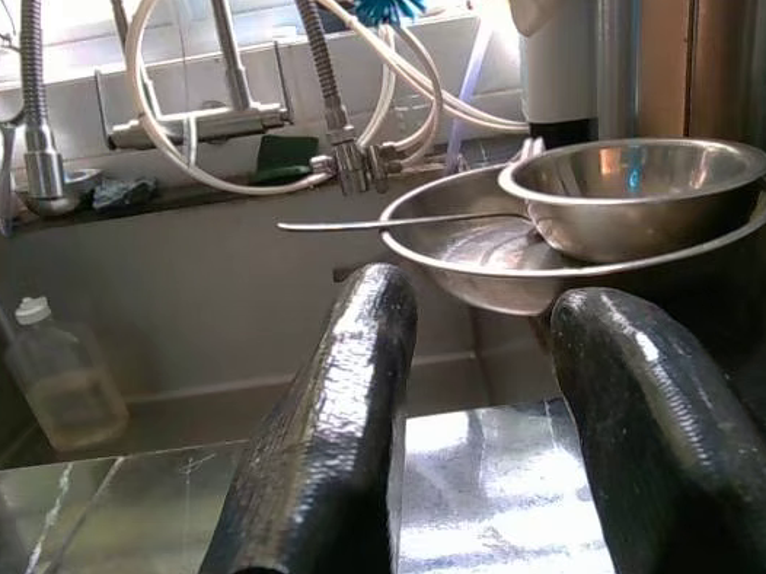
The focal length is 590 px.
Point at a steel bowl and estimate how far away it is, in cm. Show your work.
Position in the image: (647, 206)
Edges: (527, 210), (750, 185)
Apparent size = √((750 - 527)² + (210 - 185)²) = 224 px
Actual size ≈ 9.4 cm
Distance = focal length · actual size / apparent size = 590 · 9.4 / 224 = 24.8 cm
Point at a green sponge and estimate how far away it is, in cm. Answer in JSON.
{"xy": [284, 158], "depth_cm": 62.3}
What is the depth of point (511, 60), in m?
0.581
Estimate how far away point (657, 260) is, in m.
0.210
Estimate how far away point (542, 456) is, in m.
0.172
